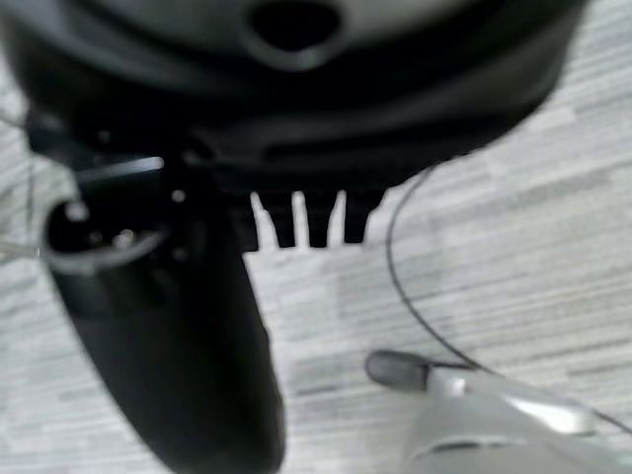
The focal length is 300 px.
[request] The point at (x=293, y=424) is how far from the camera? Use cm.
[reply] 61.7
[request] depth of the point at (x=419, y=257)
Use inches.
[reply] 22.6
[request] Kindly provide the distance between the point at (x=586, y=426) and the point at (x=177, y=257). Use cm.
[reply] 35.5
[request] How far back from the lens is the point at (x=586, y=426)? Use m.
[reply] 0.250
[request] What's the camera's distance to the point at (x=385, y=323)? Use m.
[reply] 0.575
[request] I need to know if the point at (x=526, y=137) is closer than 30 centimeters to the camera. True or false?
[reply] false
